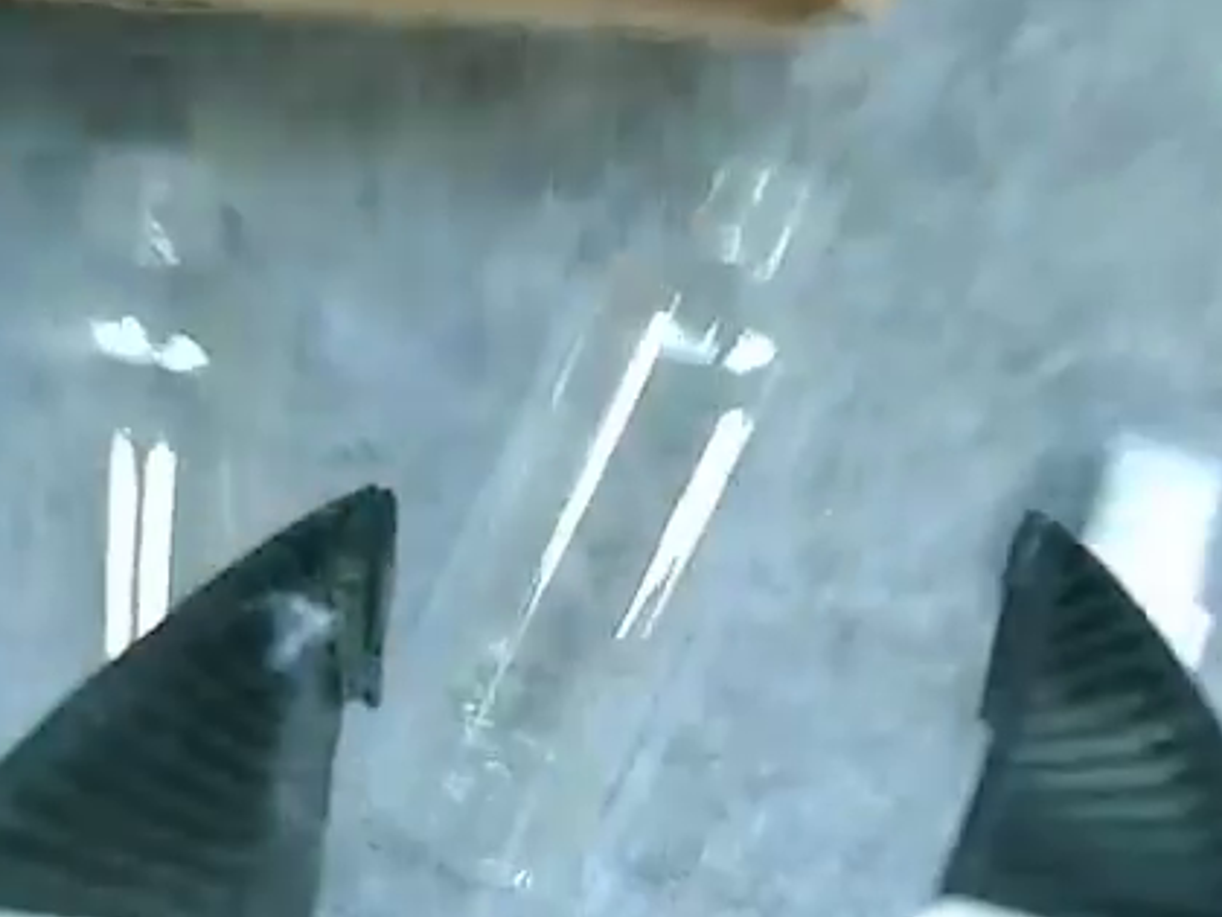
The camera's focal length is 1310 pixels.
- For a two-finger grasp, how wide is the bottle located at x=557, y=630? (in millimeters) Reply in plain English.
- The bottle located at x=557, y=630 is approximately 37 mm in width.
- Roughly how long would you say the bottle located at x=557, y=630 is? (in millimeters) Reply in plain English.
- The object referred to as the bottle located at x=557, y=630 is roughly 136 mm long.
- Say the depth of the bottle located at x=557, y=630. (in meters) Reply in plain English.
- The bottle located at x=557, y=630 lies at roughly 0.227 m from the camera.
